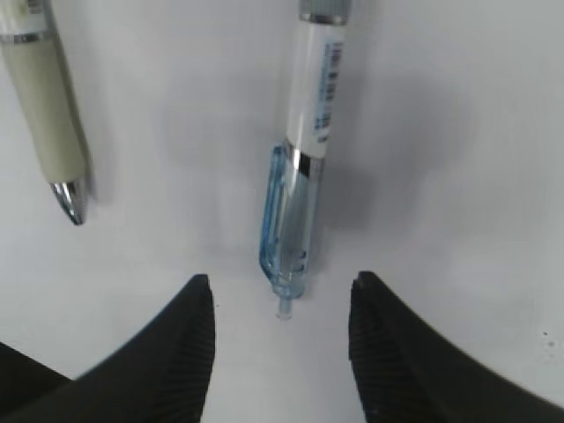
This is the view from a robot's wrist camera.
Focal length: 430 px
Q1. After rotating the photo 90 degrees counterclockwise, is the grey pen @ x=26, y=33 lower or higher than the white strip @ x=320, y=41?
[A] higher [B] lower
A1. B

Q2. Which side of the grey pen @ x=26, y=33 is its near side to the gripper, left or right, as the camera sees it?
[A] left [B] right
A2. B

